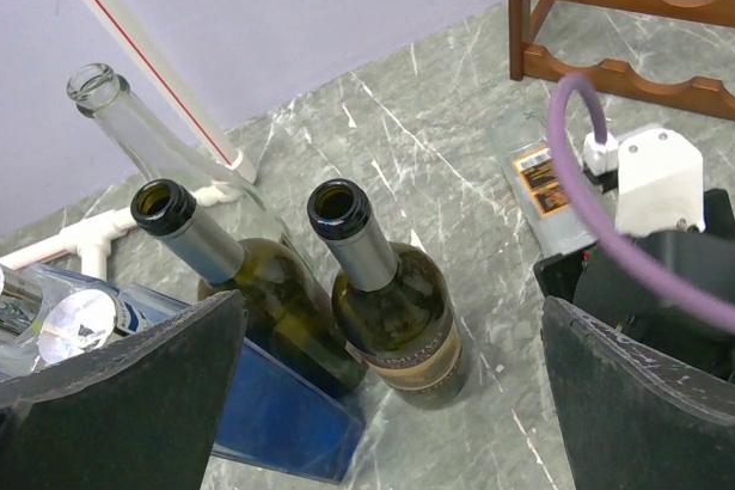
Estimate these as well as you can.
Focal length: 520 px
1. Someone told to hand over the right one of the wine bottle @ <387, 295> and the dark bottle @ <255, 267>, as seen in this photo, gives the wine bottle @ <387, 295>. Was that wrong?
no
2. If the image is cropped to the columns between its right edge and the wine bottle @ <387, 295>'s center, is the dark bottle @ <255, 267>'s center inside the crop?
no
